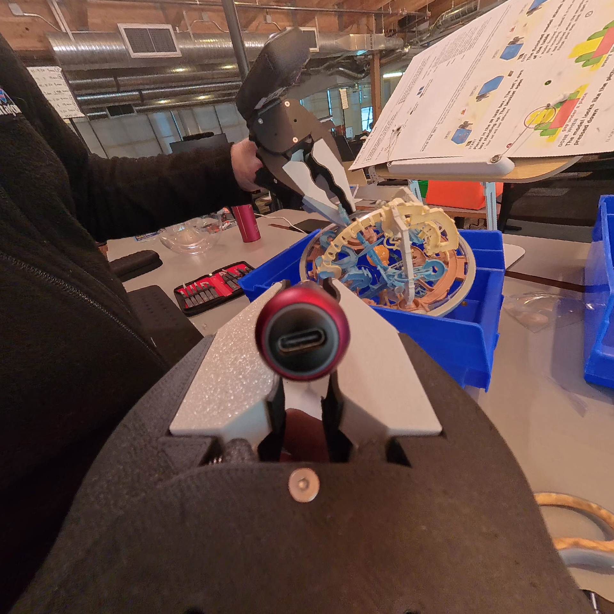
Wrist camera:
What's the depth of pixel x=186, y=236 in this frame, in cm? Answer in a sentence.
The z-distance from the camera to pixel x=186, y=236 is 82.5cm.
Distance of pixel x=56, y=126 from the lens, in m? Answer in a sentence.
Measured from the camera, pixel x=56, y=126 is 0.303m away.
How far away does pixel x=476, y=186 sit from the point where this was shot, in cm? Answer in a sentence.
Measured from the camera, pixel x=476, y=186 is 150.2cm away.
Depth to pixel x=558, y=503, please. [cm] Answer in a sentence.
From where the picture was taken, pixel x=558, y=503 is about 17.6cm away.
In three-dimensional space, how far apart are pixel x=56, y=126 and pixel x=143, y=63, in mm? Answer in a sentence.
Pixel x=143, y=63 lies at a distance from pixel x=56, y=126 of about 5218mm.
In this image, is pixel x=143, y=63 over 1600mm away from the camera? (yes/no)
yes
